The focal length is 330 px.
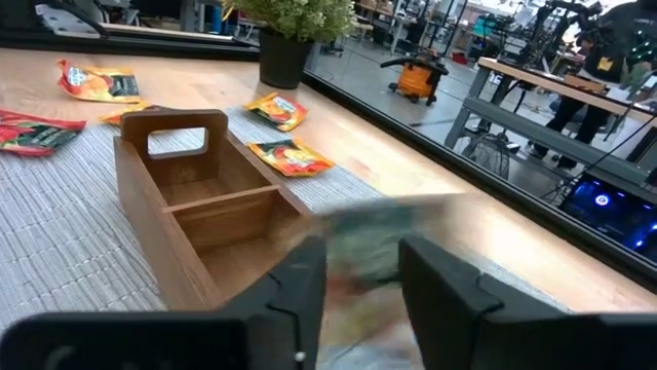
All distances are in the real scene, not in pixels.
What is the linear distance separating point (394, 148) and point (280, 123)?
15.5cm

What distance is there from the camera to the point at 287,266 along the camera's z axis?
0.08 m

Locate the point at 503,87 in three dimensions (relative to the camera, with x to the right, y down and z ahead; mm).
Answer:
(1367, -781, 2616)

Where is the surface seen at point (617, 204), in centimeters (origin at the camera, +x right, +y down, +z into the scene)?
(172.5, 10.2, 198.3)

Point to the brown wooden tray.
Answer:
[195,194]

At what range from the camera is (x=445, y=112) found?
12.264 feet

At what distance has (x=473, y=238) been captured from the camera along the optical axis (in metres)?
0.31

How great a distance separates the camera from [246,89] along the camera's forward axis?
48.9 centimetres

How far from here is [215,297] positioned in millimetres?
135

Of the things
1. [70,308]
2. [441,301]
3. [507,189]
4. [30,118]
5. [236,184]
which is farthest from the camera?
[507,189]

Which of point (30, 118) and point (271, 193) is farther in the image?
point (30, 118)

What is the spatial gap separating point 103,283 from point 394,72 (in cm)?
486.1

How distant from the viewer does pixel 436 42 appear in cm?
495.1

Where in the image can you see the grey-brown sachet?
(385, 242)

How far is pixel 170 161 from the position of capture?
235mm

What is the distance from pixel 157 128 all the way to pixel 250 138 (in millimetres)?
147

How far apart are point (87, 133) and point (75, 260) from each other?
156mm

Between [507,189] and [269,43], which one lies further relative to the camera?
[269,43]

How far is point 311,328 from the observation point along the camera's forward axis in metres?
0.08
